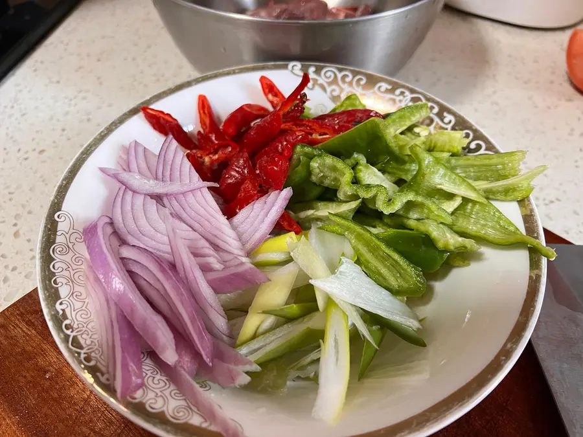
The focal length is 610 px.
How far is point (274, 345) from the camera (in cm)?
23.9
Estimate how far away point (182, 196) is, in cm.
26.8
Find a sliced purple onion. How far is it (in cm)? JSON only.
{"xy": [125, 288], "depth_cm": 23.4}
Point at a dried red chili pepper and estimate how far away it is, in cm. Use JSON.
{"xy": [271, 122], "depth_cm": 29.2}
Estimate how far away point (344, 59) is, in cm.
33.3
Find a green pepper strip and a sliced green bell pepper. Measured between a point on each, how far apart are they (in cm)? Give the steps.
Green pepper strip: pixel (466, 166), depth ≈ 29.0 cm
Sliced green bell pepper: pixel (493, 227), depth ≈ 26.5 cm
Offset across the image ≈ 2.9 cm
Depth offset = 29.0 - 26.5 = 2.5 cm
Straight-line distance = √(offset across the image² + depth offset²) = √(2.9² + 2.5²) = 3.8 cm
